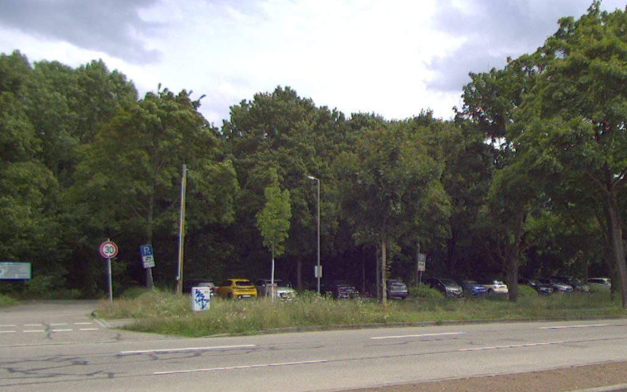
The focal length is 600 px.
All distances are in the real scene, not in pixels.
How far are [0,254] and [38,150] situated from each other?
7931 mm

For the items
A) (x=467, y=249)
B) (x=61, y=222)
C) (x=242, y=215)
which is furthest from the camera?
(x=467, y=249)

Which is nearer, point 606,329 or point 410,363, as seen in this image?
point 410,363

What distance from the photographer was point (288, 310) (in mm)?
18422

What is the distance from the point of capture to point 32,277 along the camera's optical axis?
39.0 metres

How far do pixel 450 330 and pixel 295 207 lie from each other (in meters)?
25.7

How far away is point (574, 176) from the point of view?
2568 centimetres

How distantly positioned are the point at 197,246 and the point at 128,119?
10.5m

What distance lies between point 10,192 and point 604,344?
122 feet

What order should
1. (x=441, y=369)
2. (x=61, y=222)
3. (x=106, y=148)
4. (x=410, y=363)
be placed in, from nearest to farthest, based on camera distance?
(x=441, y=369) → (x=410, y=363) → (x=106, y=148) → (x=61, y=222)

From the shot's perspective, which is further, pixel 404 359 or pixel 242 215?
pixel 242 215

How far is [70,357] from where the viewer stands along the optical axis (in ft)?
36.2

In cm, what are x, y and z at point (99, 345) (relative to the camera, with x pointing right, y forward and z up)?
(-460, 1323, -312)

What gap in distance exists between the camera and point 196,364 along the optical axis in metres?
9.55

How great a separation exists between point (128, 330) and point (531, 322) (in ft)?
39.1

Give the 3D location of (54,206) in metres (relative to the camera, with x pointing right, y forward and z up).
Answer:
(-17.10, 42.08, -0.79)

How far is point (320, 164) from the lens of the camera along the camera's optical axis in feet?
140

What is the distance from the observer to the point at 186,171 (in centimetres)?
3604

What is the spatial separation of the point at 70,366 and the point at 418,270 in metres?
44.2

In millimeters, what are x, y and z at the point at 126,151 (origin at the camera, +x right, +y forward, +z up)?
(-10353, 35364, 2289)

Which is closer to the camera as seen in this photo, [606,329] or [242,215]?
[606,329]

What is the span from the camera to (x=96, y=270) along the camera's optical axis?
2163 inches

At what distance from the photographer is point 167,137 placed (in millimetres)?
39699
